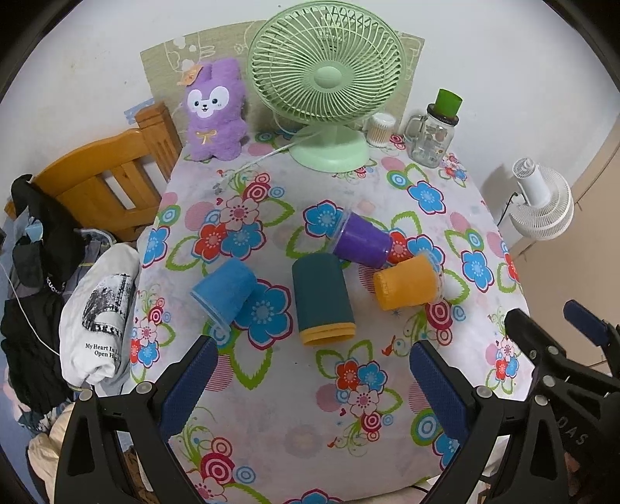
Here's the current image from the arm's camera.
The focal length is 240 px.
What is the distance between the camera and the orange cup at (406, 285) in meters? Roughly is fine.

0.28

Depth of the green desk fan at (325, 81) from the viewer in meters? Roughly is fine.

0.23

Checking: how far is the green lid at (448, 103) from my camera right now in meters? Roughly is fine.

0.33

